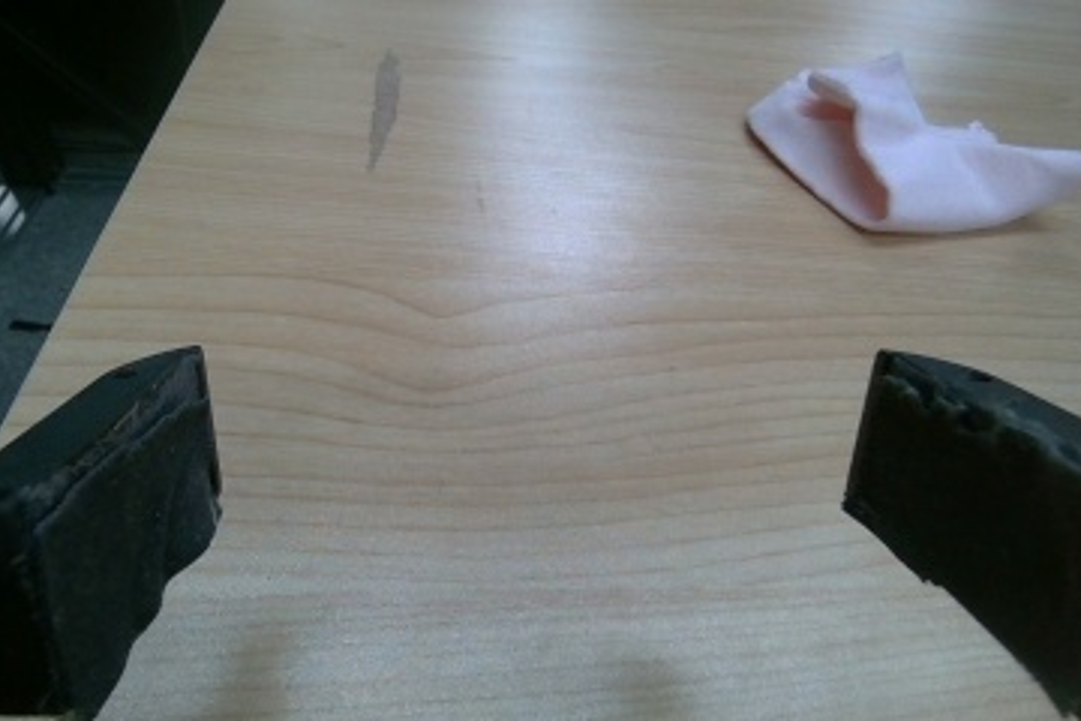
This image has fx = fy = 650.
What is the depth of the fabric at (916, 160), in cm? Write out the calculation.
Real size ~ 9.4 cm
Endpoints: (778, 88), (1023, 215)
Size in the image = sqrt((1023 - 778)**2 + (215 - 88)**2) = 276 px
Depth = focal length * real size / size in the image = 650 * 9.4 / 276 = 22.1 cm
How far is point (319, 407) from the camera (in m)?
0.14
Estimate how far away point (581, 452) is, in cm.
14.4
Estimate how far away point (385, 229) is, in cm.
19.0
